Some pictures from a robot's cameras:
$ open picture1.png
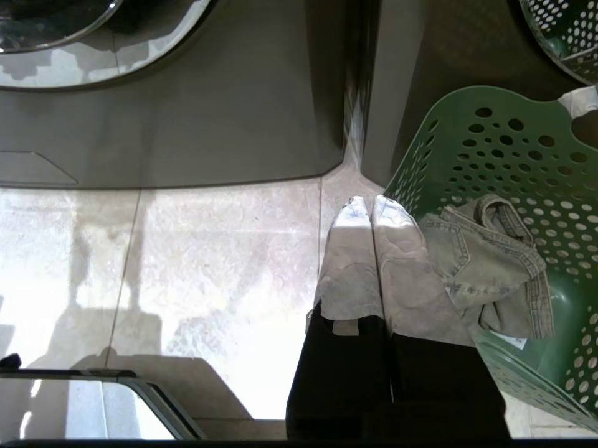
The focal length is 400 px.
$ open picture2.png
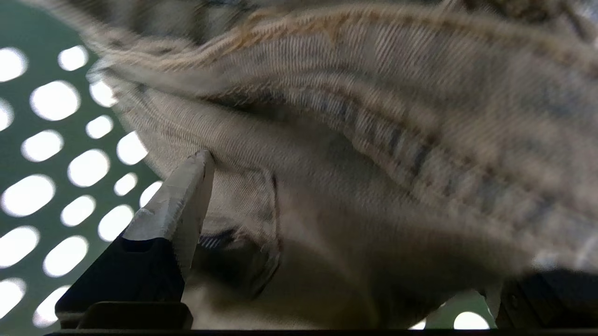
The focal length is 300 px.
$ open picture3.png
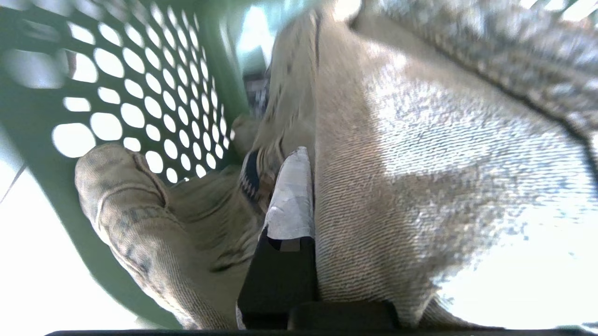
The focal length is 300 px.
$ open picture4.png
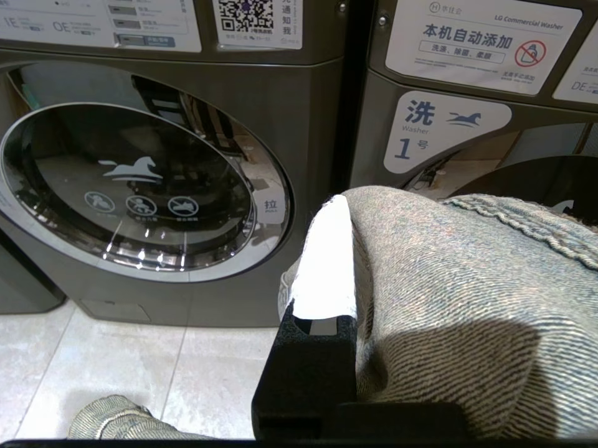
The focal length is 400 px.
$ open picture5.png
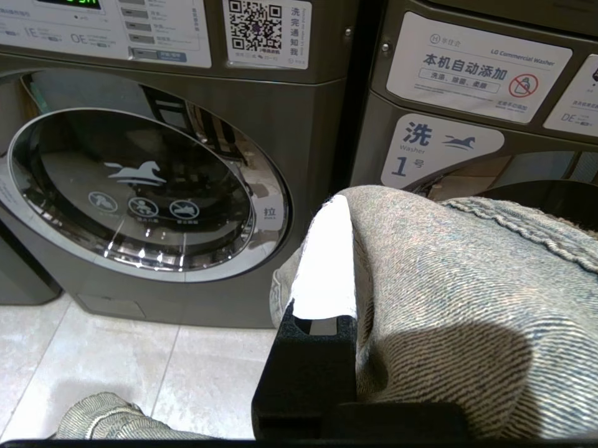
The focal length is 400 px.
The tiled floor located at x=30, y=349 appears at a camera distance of 1183 mm.
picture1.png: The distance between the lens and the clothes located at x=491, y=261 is 558 mm.
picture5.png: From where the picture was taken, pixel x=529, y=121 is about 505 mm away.
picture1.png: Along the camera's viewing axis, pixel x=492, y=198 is 573 mm out.
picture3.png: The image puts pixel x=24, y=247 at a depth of 499 mm.
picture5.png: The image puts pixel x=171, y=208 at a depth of 797 mm.
